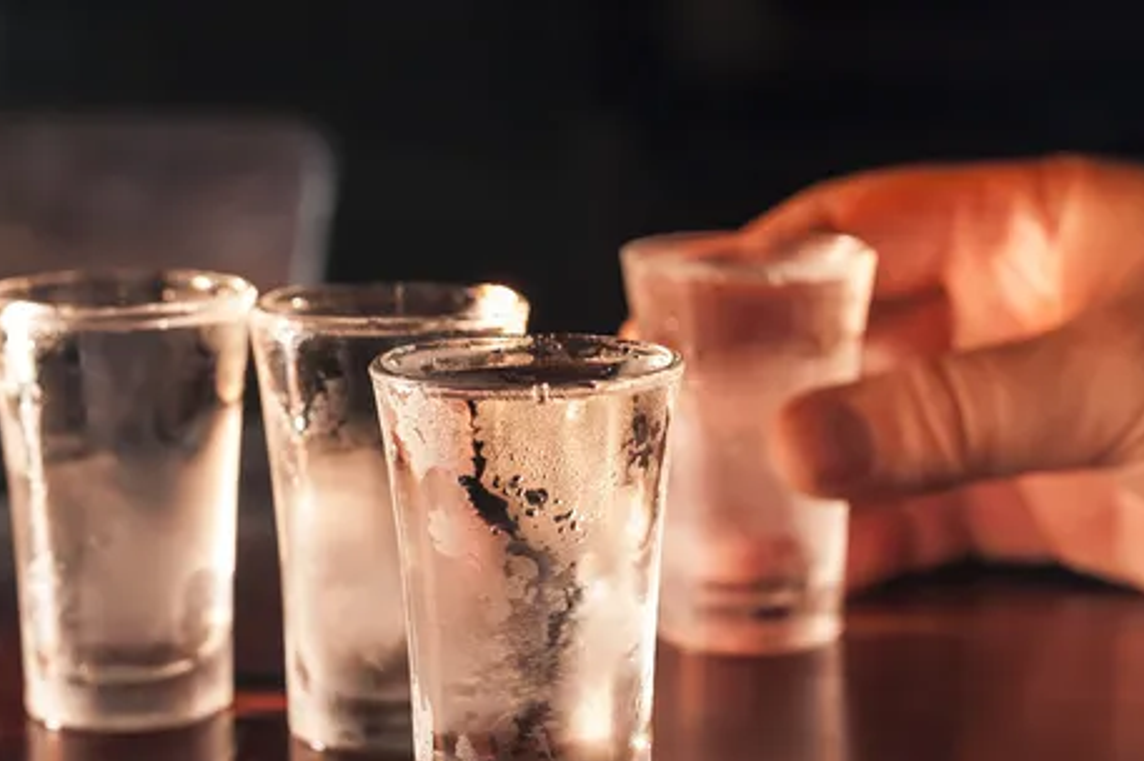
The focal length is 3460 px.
How much length does the shot glass rim at <521, 391> have? Give it in centimetres.
=> It measures roughly 4.4 cm.
